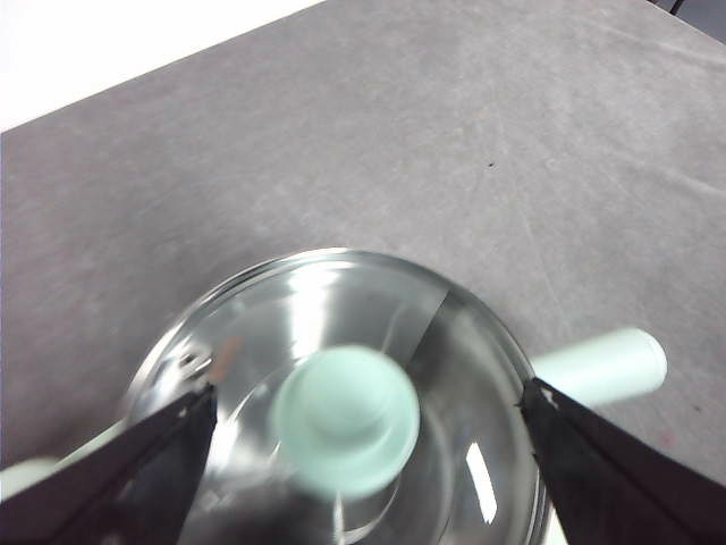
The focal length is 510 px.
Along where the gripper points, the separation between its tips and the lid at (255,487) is 2.2 inches.
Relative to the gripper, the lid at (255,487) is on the left.
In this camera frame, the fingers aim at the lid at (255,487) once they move down.
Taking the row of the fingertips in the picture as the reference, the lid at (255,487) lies below it.
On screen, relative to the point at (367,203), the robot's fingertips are lower.
